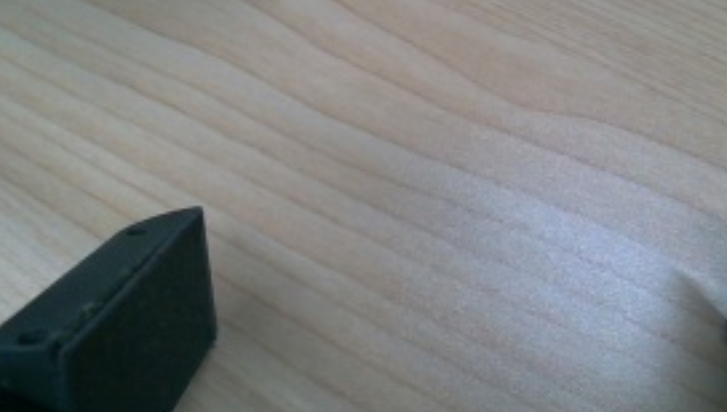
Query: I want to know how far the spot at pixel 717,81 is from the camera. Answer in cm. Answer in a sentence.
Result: The spot at pixel 717,81 lies at roughly 11.6 centimetres from the camera.
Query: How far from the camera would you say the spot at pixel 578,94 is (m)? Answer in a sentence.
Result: The z-distance from the camera to the spot at pixel 578,94 is 0.117 metres.
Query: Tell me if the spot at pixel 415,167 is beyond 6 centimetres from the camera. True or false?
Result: True.
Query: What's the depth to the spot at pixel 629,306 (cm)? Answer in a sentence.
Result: In this image, the depth of the spot at pixel 629,306 is roughly 9.7 centimetres.
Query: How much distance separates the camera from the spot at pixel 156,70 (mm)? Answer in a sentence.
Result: The camera is separated from the spot at pixel 156,70 by 129 millimetres.
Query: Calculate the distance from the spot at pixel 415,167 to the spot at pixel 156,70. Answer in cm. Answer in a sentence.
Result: The spot at pixel 156,70 lies at a distance from the spot at pixel 415,167 of about 6.1 centimetres.
